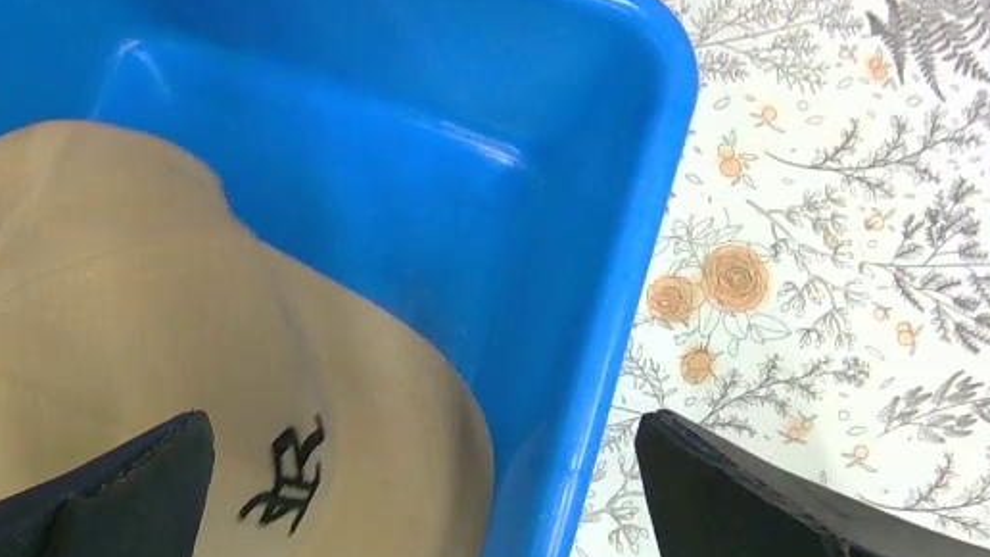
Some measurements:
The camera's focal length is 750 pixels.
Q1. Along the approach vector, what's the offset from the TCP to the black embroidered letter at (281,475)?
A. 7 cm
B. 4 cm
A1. B.

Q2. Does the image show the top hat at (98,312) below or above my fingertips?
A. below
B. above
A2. B.

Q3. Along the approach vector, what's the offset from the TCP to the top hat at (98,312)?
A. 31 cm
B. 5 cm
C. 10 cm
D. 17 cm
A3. B.

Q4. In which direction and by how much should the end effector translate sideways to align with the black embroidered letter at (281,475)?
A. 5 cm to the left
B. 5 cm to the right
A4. A.

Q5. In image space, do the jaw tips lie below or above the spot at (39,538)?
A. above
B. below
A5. A.

